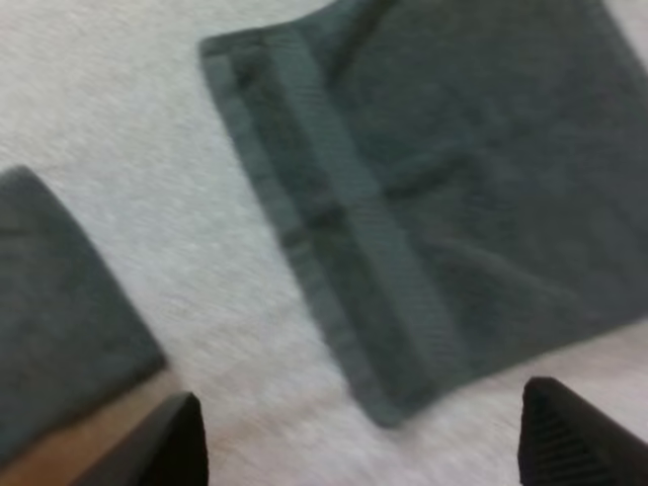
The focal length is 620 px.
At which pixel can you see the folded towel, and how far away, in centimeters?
(51, 305), 32.9 centimeters

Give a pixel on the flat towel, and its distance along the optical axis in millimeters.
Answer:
(435,193), 398 millimeters

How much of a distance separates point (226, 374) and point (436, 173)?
0.600 feet

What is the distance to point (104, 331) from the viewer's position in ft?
1.082

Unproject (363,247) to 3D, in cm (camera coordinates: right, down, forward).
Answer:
(1.7, -0.4, 38.7)

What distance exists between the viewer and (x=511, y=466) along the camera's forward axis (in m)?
0.363

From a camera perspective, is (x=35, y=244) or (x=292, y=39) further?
(x=292, y=39)

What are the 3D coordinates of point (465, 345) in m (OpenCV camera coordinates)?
(0.078, 0.056, 0.378)

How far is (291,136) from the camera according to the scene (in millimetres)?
402

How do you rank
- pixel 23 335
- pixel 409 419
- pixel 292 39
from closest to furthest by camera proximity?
1. pixel 23 335
2. pixel 409 419
3. pixel 292 39

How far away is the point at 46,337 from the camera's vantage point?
0.327 meters

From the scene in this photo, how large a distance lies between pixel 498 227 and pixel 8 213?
0.945 ft

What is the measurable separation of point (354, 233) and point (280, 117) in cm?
9.1

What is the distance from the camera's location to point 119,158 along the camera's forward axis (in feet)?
1.275

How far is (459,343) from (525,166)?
0.416 feet

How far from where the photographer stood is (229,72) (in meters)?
0.409

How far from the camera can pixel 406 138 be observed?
1.335 feet

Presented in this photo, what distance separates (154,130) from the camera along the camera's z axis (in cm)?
39.6

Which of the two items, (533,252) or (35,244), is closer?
(35,244)
